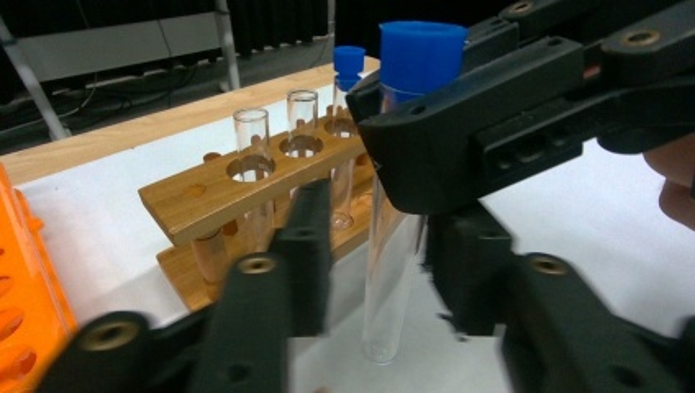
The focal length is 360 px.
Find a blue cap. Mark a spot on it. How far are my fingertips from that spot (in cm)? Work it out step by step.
Where the fingertips would meet: pixel (377, 220), depth ≈ 11.4 cm
Blue cap: pixel (420, 45), depth ≈ 6.9 cm
Ahead = object depth - fingertip depth = 6.9 - 11.4 = -4.5 cm
Right of the fingertips ≈ 0.5 cm
Down from the fingertips ≈ -3.7 cm
Distance = sqrt(ahead^2 + right^2 + down^2) = sqrt((-4.5)^2 + 0.5^2 + (-3.7)^2) = 5.8 cm
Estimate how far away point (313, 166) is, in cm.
17.3
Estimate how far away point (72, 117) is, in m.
1.561
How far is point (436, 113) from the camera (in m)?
0.063
